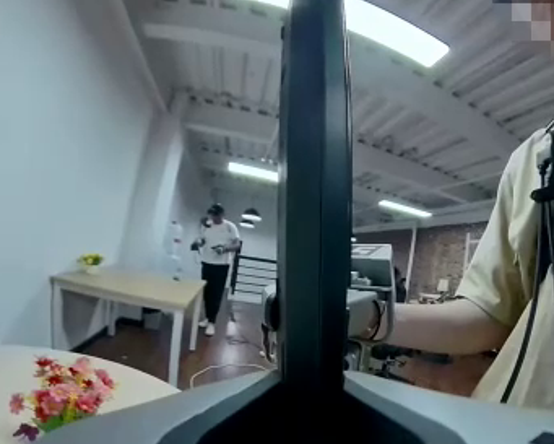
How far away does the point at x=169, y=108 sit from the point where this was shot? Report lengths in metres. Just the number. 2.85
From the camera, how far is the point at x=457, y=241? Report lengths in metres. Just the number. 4.09
How far do you reckon the point at x=229, y=319 is from the point at x=116, y=178? Report lengths in metres. Just the number. 2.59
Calculate the distance from the point at x=457, y=241 to the point at x=140, y=106. Report lengths in metres. Just the number. 5.50
How far back from the lens is the point at x=130, y=202? Report lengths in metres. Just the number. 2.61
Pick the nearer of the point at x=229, y=319 and the point at x=140, y=106. point at x=140, y=106
Range to the point at x=140, y=327? Report lengths in metres. Just the number. 2.56
